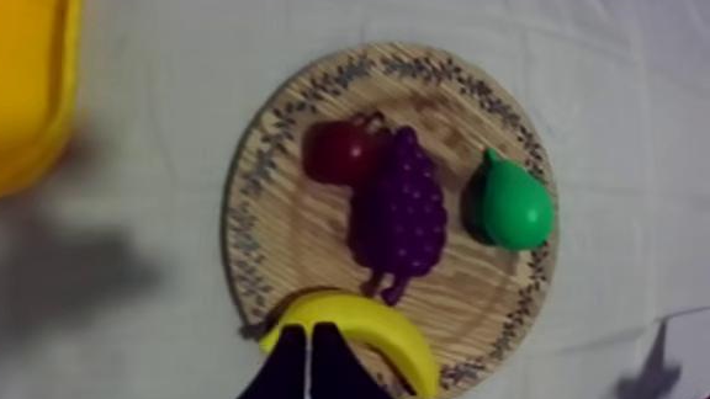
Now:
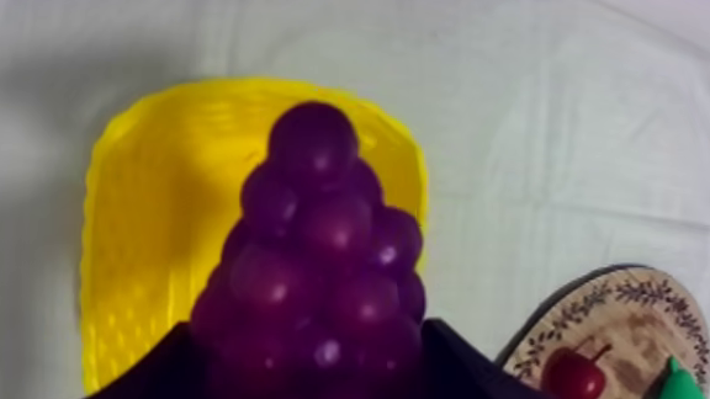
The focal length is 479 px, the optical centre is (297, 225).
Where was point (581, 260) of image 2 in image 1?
[330, 36]
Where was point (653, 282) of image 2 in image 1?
[433, 59]
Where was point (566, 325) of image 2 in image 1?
[320, 97]
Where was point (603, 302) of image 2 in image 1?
[366, 75]
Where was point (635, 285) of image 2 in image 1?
[407, 59]
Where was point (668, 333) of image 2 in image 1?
[473, 119]
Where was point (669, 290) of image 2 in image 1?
[459, 69]
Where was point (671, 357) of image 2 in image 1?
[487, 149]
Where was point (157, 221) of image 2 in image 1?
out of view
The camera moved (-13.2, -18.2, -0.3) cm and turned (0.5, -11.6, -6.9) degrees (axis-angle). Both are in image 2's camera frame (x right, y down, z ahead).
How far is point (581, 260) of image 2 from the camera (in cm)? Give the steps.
Match in image 1: (330, 36)
Lens distortion: too large to triangulate
Estimated depth ~ 37.8 cm
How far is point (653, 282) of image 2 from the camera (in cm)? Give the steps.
Match in image 1: (433, 59)
Lens distortion: too large to triangulate
Estimated depth ~ 37.0 cm
